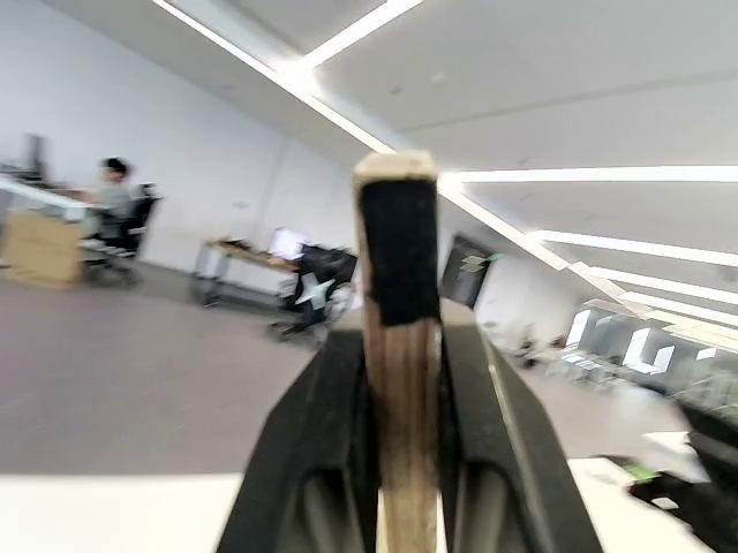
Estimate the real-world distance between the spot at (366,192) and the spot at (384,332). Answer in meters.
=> approximately 0.024 m
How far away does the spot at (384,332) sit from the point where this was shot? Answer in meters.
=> approximately 0.063 m
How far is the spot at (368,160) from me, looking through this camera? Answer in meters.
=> approximately 0.061 m
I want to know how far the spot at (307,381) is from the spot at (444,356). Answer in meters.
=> approximately 0.027 m
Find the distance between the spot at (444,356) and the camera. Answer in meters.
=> approximately 0.069 m
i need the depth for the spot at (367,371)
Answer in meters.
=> approximately 0.067 m
